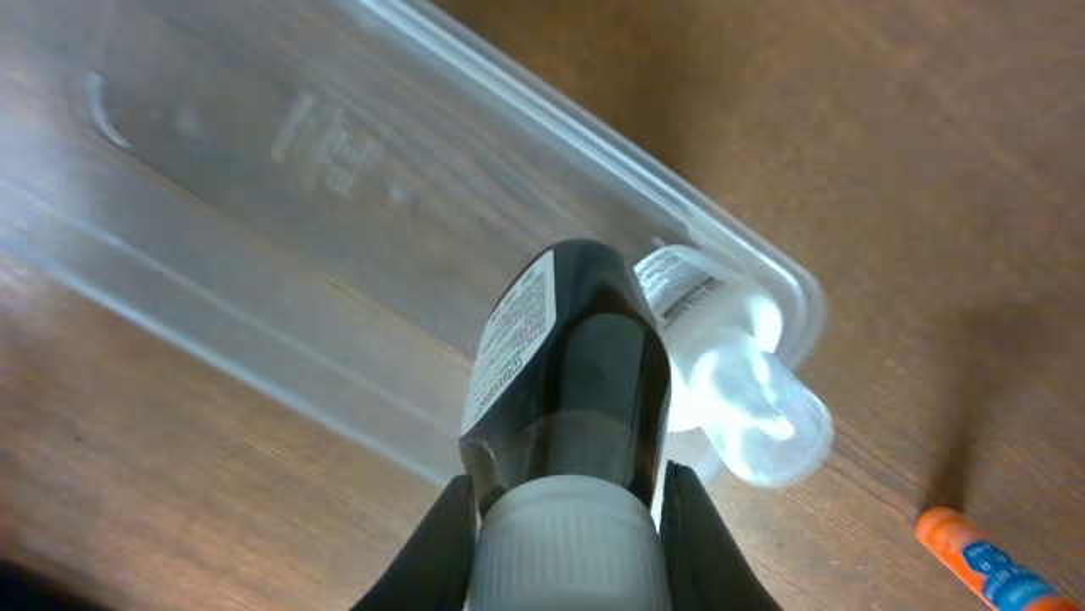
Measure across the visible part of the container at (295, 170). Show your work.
Real size ~ 21.0 cm
Edges: (285, 403), (479, 41)
Size in the image = sqrt((479 - 285)**2 + (403 - 41)**2) = 411 px
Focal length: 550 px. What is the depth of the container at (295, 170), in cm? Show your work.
Depth = focal length * real size / size in the image = 550 * 21.0 / 411 = 28.1 cm
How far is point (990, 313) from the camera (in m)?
0.296
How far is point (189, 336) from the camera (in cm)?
28.5
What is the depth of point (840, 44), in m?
0.260
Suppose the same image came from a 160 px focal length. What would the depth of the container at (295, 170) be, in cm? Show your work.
Depth = focal length * real size / size in the image = 160 * 21.0 / 411 = 8.2 cm
